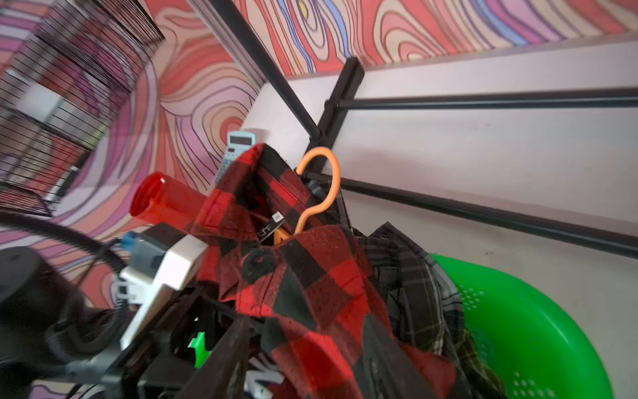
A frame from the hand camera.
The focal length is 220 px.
1. Would moving the gripper 6 in in its pointing direction leave it still before the green plastic basket at (524, 320)? True or false?
False.
2. Left or right: which way must the jaws travel to line up with the green plastic basket at (524, 320)? Reply in plain English.
Relative to the gripper, the green plastic basket at (524, 320) is on the right.
